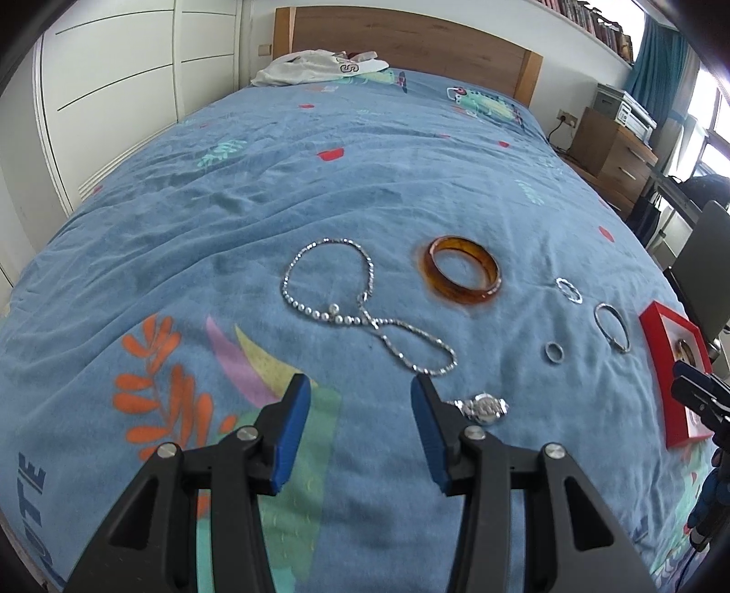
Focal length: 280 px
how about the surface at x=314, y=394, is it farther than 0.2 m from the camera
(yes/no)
no
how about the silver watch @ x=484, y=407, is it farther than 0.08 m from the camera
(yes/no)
yes
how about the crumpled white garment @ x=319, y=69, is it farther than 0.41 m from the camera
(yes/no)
yes
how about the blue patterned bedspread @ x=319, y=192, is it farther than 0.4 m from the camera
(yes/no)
no
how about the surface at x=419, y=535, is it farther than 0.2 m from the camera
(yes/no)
no
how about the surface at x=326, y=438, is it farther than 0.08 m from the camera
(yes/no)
yes
